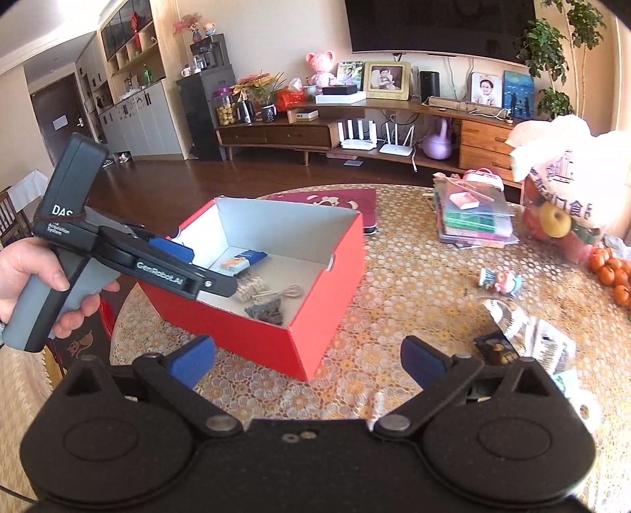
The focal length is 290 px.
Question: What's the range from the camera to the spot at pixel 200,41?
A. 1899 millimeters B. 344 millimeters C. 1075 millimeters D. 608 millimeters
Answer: A

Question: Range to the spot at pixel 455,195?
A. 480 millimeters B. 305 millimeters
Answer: A

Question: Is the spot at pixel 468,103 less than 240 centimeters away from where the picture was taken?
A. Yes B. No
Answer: A

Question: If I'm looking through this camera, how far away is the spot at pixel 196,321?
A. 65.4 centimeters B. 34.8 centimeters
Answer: B

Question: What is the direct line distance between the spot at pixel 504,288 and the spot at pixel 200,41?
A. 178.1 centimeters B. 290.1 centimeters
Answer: B

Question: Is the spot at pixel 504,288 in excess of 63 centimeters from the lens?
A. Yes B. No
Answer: B

